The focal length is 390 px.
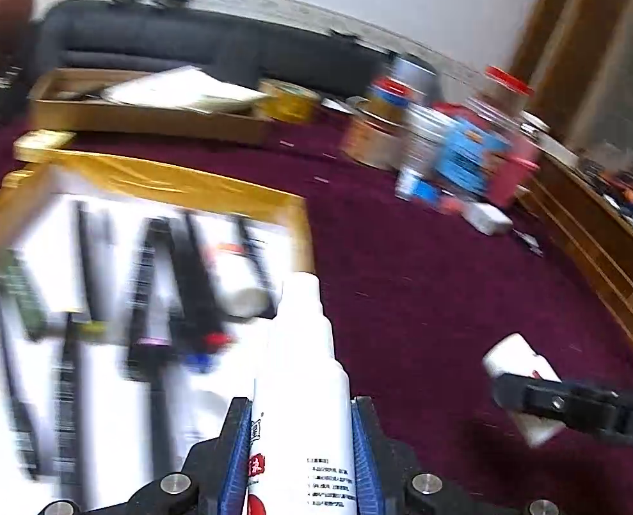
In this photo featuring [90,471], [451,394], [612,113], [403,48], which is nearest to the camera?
[90,471]

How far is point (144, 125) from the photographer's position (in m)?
0.41

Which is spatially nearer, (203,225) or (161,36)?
(203,225)

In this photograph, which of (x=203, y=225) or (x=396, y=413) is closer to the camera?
(x=396, y=413)

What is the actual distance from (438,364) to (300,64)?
1469 millimetres

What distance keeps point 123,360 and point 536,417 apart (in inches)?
8.41

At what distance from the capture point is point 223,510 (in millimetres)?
66

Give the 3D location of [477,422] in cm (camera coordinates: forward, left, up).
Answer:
(25.3, -11.9, -11.6)

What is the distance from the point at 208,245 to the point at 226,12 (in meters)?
1.61

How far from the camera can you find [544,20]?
1.35m

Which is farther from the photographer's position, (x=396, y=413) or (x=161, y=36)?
(x=161, y=36)

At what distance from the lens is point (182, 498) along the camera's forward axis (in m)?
0.07

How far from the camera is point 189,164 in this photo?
16.17 inches

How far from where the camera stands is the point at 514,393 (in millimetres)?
158

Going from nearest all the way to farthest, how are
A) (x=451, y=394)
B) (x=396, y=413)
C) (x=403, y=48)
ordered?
(x=396, y=413), (x=451, y=394), (x=403, y=48)

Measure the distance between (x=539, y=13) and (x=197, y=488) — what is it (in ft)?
6.68

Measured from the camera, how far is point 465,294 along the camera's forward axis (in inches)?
15.39

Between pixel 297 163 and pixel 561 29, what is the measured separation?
5.319 feet

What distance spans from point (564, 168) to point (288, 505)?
1.49 metres

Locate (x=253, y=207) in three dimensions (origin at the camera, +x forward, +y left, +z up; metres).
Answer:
(0.330, 0.053, 0.043)

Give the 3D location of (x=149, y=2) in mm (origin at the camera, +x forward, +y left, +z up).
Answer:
(1319, 681, 1115)

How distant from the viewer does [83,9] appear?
45.67 inches

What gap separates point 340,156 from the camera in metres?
0.58
